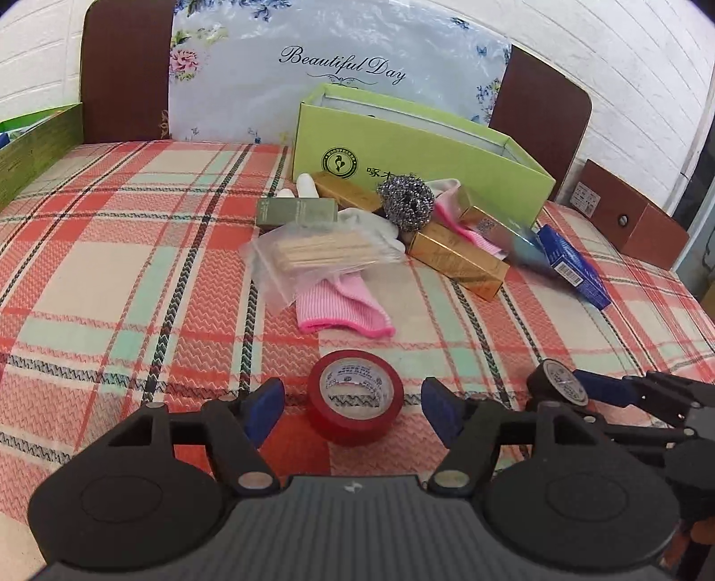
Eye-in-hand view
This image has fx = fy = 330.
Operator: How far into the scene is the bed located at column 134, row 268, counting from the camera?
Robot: I'd estimate 19.9 cm.
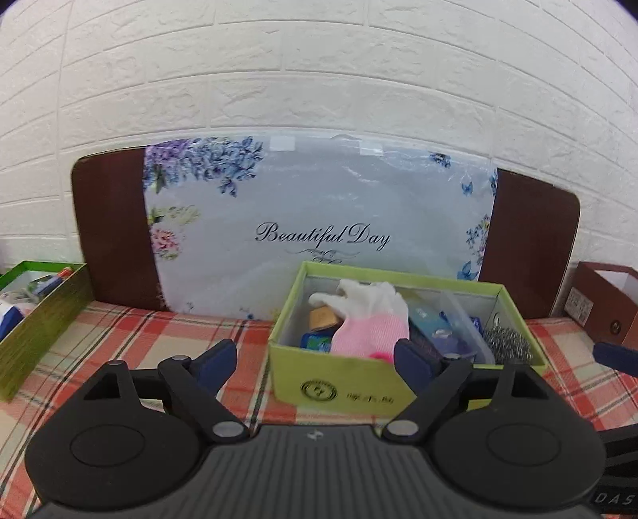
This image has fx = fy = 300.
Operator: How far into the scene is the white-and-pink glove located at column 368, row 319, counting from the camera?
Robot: I'd estimate 28.4 cm.
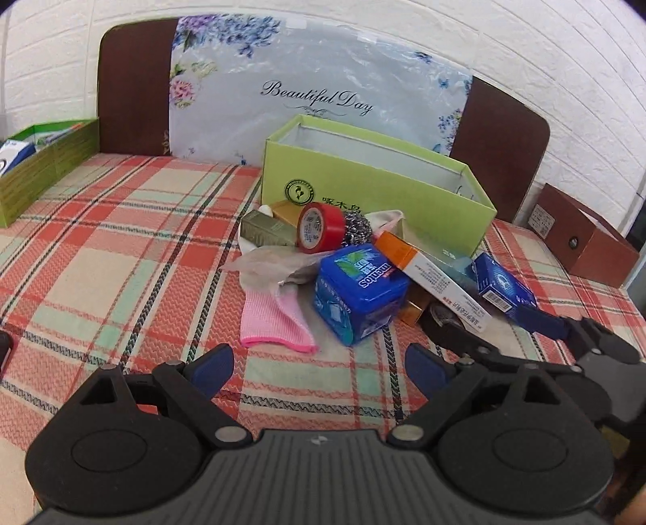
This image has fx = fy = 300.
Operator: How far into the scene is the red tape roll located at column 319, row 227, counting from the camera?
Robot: I'd estimate 25.1 cm.
